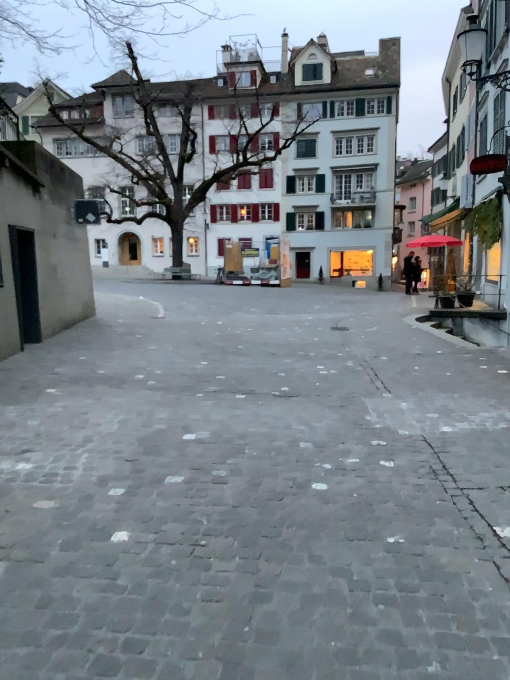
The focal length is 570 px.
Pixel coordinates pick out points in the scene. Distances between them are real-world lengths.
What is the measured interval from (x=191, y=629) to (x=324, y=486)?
1510 mm

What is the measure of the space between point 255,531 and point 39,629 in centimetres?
109

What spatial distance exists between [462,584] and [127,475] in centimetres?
199

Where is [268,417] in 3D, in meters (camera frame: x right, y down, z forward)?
(0.12, 0.72, 4.85)

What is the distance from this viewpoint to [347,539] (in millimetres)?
2732

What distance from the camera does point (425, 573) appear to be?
244cm

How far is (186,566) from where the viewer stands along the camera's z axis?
2461 mm

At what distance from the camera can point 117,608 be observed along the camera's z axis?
2.15 metres

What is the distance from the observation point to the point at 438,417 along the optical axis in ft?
16.2

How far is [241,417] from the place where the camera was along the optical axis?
4.84m

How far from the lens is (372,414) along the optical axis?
4988 millimetres

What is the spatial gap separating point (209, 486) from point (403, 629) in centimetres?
153

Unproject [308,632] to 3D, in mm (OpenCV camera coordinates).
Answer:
(195, 1076, 2035)

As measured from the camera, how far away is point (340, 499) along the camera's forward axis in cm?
321

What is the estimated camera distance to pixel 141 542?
2.66 metres

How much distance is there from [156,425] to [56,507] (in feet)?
5.20

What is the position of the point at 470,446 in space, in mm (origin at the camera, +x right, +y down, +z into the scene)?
(1596, 839, 4184)
